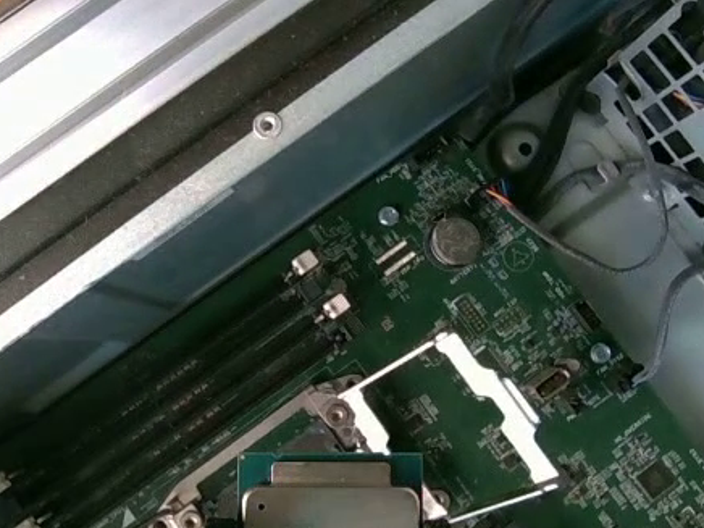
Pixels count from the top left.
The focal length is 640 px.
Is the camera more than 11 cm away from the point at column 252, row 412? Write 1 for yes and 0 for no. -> 1
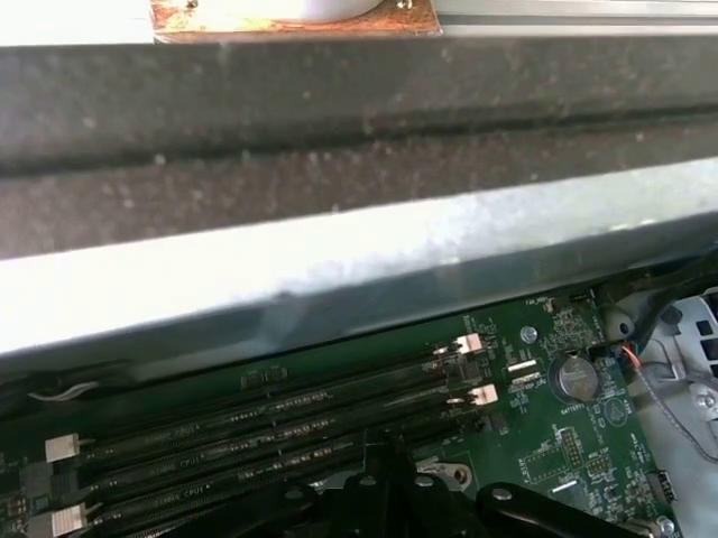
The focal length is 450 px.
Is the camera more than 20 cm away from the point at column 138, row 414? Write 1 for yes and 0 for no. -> 0
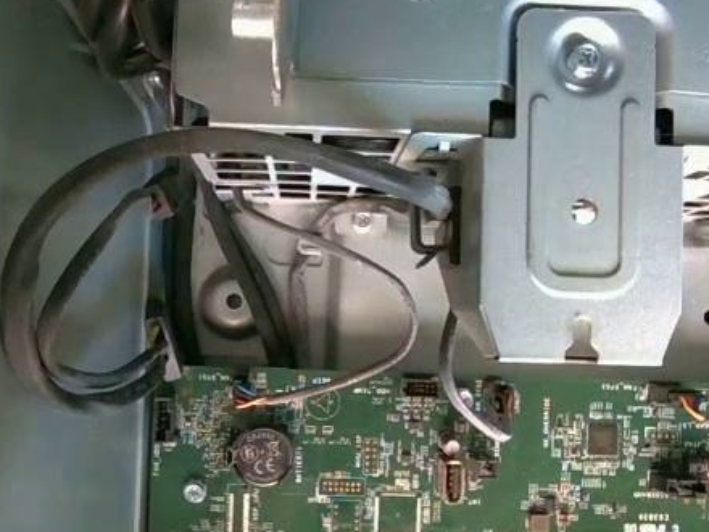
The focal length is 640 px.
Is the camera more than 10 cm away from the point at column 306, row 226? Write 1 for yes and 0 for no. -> 1
